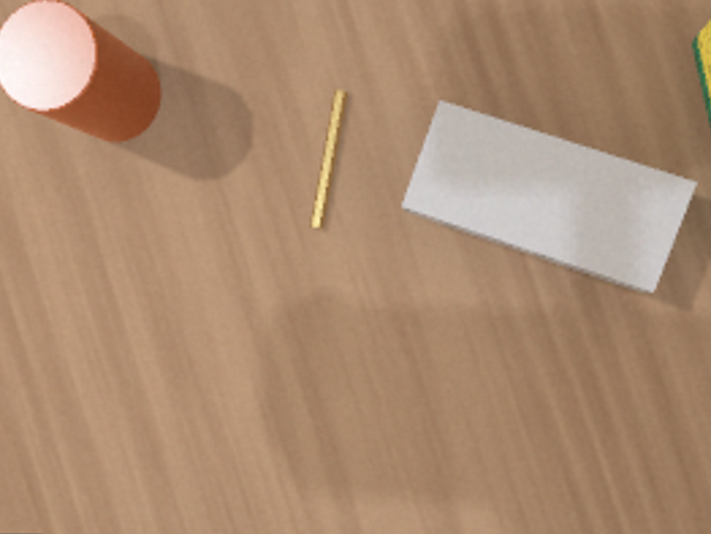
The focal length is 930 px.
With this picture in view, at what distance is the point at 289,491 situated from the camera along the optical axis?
30.8cm

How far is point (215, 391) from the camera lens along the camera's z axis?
0.312 m

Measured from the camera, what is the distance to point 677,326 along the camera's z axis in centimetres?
29.5

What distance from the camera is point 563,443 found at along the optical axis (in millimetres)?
298

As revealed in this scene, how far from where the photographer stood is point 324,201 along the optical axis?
0.306 m

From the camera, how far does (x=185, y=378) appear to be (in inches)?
12.34
